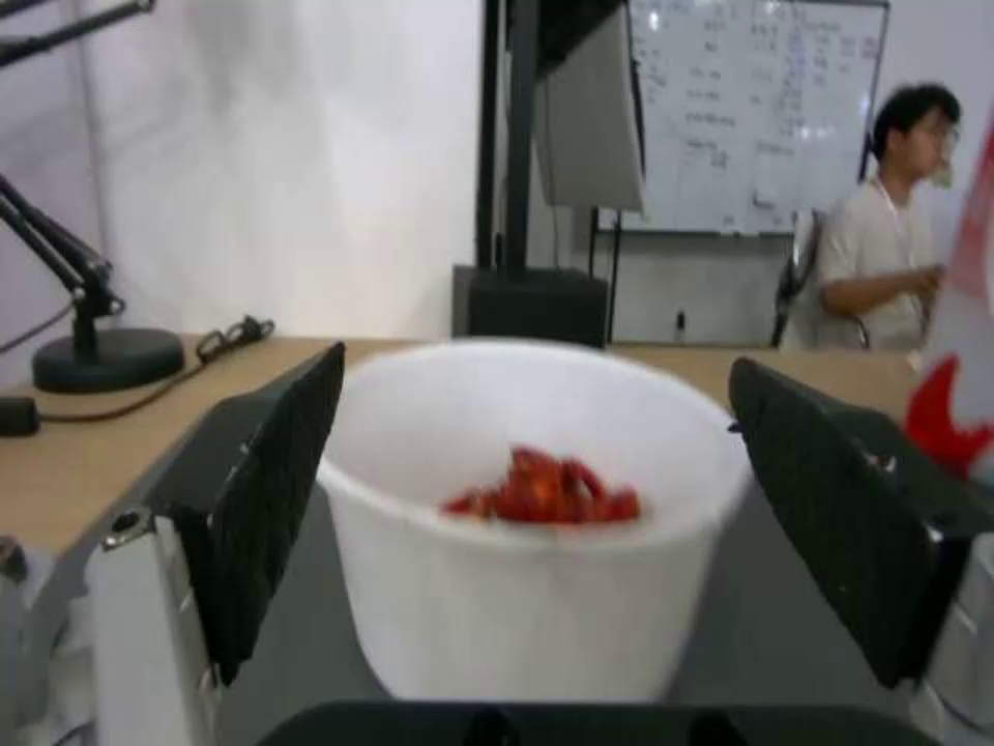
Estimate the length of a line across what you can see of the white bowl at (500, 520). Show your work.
Physical span ≈ 16.8 cm
Endpoints: (333, 517), (721, 526)
Span in pixels = √((721 − 333)² + (526 − 517)²) = 388 px
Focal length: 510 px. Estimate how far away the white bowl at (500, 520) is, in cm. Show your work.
Depth = focal length × physical span ÷ span in pixels = 510 × 16.8 ÷ 388 = 22.1 cm
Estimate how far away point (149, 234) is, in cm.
72.9
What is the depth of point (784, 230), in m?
3.04
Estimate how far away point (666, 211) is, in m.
2.92
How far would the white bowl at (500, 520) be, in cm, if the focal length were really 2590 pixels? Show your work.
Depth = focal length × physical span ÷ span in pixels = 2590 × 16.8 ÷ 388 = 112.1 cm
